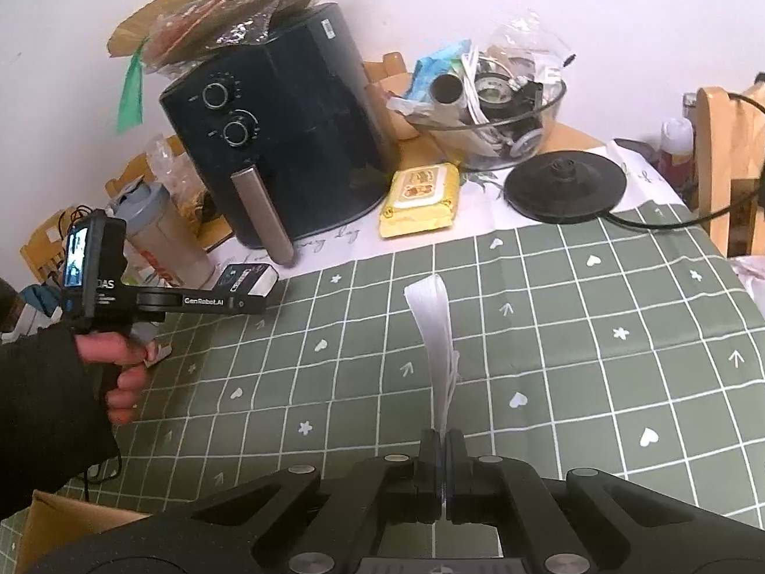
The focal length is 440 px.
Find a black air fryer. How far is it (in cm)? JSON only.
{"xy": [277, 126], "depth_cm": 44.0}
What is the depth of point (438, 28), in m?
0.64
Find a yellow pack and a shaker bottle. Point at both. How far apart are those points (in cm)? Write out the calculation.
Yellow pack: pixel (422, 199), depth ≈ 49.8 cm
Shaker bottle: pixel (157, 230), depth ≈ 47.7 cm
Gap across the image ≈ 35.3 cm
Depth gap = 49.8 - 47.7 = 2.1 cm
Distance = √(gap across the image² + depth gap²) = √(35.3² + 2.1²) = 35.4 cm
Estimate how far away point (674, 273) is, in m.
0.38
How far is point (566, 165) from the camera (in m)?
0.48
